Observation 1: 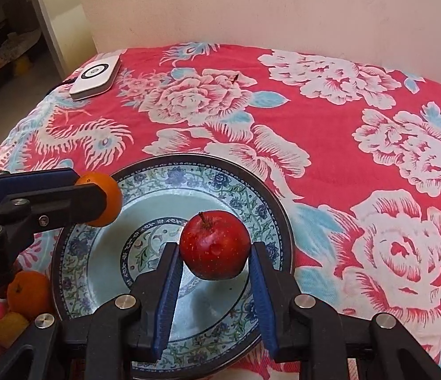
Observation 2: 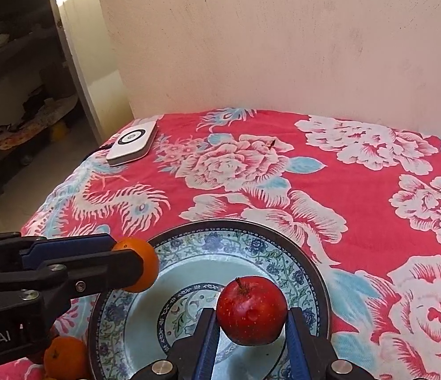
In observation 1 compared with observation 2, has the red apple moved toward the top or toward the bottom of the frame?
toward the top

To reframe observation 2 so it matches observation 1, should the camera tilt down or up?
down

